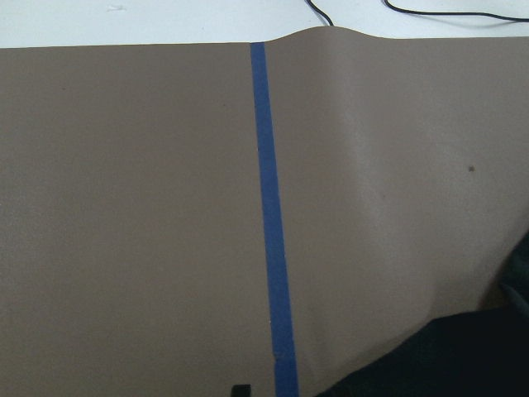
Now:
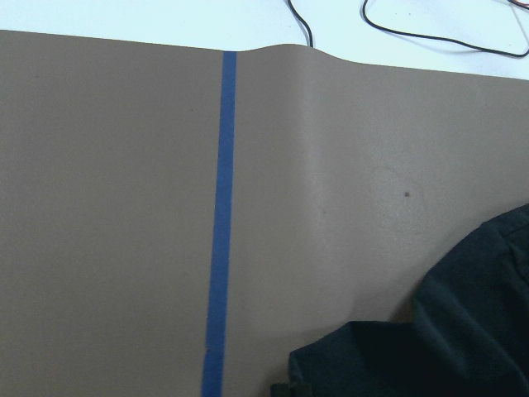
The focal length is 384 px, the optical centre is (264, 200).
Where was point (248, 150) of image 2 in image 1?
[290, 139]
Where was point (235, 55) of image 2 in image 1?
[262, 45]
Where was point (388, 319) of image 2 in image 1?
[478, 308]
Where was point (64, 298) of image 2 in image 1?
[113, 314]
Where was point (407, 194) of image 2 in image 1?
[471, 169]
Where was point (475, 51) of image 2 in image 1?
[509, 23]
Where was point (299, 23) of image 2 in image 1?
[319, 16]
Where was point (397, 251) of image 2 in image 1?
[472, 231]
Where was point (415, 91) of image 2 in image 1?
[460, 60]
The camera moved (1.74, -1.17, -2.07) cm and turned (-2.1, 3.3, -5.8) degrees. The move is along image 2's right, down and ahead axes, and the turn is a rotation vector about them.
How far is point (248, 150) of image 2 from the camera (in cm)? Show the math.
In image 1: (290, 139)
Lens distortion: small
With the camera's turn undone = (290, 139) rotated by (2.1, -3.3, 5.8) degrees = (275, 127)
Parallax in x = 275 - 248 = 27 px
Pixels from centre = 275 - 264 = 11 px
Depth = (focal length · move right - pixels from centre · move ahead) / parallax = (384 · 1.74 - 11 · (-2.07)) / 27 = (668.16 - (-22.77)) / 27 = 690.93 / 27 = 25.6 cm
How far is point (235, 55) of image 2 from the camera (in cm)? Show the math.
In image 1: (262, 45)
Lens distortion: small
With the camera's turn undone = (262, 45) rotated by (2.1, -3.3, 5.8) degrees = (256, 28)
Parallax in y = 28 - 55 = -27 px
Pixels from centre = 28 - 200 = -172 px
Depth = (focal length · move down - pixels from centre · move ahead) / parallax = (384 · (-1.17) - (-172) · (-2.07)) / (-27) = (-449.28 - 356.04) / (-27) = -805.32 / (-27) = 29.8 cm
